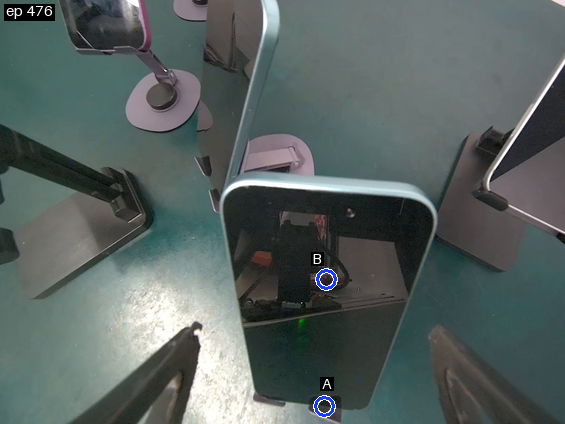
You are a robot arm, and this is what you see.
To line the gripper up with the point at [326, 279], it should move 0 inches right and 1 inch up.
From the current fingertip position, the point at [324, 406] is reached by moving 0 inches right, 3 inches down and 1 inch forward.
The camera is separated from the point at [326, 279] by 4 inches.
